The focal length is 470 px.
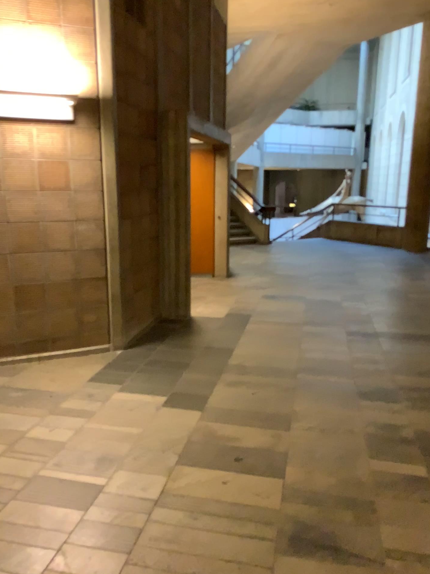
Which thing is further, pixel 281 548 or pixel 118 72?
pixel 118 72

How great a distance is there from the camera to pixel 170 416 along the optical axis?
3.19 metres

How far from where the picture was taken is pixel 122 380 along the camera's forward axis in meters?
3.74

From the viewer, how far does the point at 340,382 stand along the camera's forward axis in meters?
3.78

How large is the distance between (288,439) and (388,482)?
626mm

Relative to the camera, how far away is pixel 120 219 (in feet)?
14.0

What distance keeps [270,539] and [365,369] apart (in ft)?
7.39

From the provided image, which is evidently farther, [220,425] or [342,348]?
[342,348]

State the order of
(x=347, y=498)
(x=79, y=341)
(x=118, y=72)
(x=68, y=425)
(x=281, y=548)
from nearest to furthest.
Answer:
(x=281, y=548) < (x=347, y=498) < (x=68, y=425) < (x=118, y=72) < (x=79, y=341)

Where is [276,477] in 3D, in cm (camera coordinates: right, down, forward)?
(33, 102, 255)

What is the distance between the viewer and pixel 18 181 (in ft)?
12.4

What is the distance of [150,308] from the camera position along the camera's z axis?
491 centimetres

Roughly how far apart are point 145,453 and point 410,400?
1.97 meters

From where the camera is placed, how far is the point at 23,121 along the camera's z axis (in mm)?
3713

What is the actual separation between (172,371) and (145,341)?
0.78m

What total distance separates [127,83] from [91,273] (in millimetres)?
1699

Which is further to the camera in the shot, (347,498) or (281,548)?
(347,498)

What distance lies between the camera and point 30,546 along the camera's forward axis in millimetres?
2053

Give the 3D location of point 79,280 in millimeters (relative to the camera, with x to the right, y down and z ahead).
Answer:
(-1189, -55, 4168)

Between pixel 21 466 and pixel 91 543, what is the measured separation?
0.78m

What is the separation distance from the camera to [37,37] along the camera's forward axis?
3.62 metres

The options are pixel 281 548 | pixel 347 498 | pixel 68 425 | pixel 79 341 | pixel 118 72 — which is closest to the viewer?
pixel 281 548

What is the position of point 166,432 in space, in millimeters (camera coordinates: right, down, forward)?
(-308, 915, 2991)
